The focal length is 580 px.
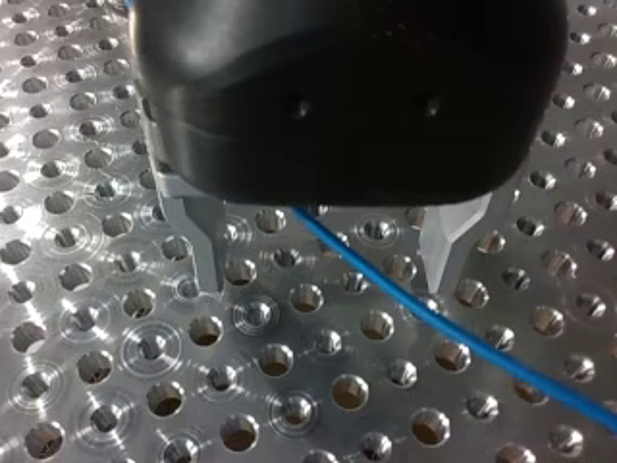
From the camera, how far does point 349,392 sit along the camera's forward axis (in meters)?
0.146

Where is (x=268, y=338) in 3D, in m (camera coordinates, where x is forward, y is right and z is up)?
(0.151, -0.010, -0.028)

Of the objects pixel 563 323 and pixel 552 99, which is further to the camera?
pixel 552 99

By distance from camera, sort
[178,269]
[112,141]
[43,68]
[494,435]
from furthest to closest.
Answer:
1. [43,68]
2. [112,141]
3. [178,269]
4. [494,435]

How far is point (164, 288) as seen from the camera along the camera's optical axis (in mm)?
159

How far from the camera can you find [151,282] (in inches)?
6.29

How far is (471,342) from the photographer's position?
151 millimetres

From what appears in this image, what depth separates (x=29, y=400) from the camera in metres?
0.139

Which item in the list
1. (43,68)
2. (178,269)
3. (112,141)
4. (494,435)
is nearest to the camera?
(494,435)

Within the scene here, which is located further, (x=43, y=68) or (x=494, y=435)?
(x=43, y=68)

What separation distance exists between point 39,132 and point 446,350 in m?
0.145

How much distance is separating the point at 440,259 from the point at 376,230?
2.5 cm

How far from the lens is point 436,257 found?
15.7cm

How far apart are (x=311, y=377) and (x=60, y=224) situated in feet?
0.284

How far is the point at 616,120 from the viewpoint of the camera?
20.9cm

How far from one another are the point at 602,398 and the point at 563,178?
0.072 m

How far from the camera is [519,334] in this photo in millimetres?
156

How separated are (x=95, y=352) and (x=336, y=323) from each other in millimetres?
63

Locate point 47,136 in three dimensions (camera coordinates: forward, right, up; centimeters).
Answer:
(19.2, -8.6, 3.1)

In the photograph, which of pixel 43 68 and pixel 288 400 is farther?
pixel 43 68

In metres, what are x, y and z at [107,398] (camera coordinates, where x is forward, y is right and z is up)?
(0.140, -0.049, -0.041)

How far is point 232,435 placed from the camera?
0.458 feet

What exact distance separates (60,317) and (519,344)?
12.1 centimetres
